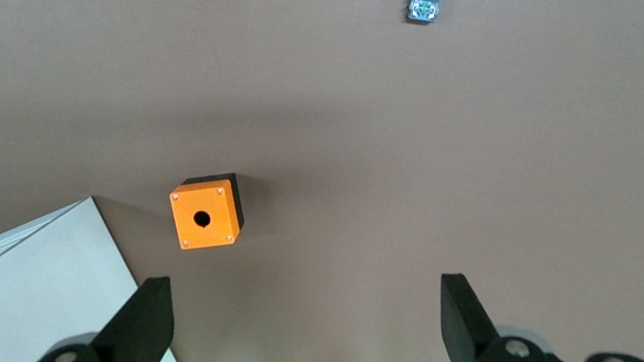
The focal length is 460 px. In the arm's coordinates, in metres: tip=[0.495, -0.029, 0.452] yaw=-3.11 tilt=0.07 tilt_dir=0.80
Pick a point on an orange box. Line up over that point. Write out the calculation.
Orange box: pixel (207, 209)
Going straight down, the gripper lands at: (343, 105)
Error right in the picture ≈ -0.173 m
Error up in the picture ≈ -0.124 m
Picture right, in the arm's axes = (cos(yaw), sin(yaw)) = (cos(-3.11), sin(-3.11)) = (-1.000, -0.032)
Picture up, in the arm's axes = (-sin(yaw), cos(yaw)) = (0.032, -1.000)
Move = error right · picture right + error up · picture up = -0.173 · (-1.000, -0.032) + (-0.124) · (0.032, -1.000) = (0.169, 0.130) m
New position = tip + move = (0.495, -0.029) + (0.169, 0.130) = (0.664, 0.101) m
Distance to move = √(0.169² + 0.130²) = 0.213 m
Lined up already (within 0.02 m)? 0.213 ≥ 0.02, so no
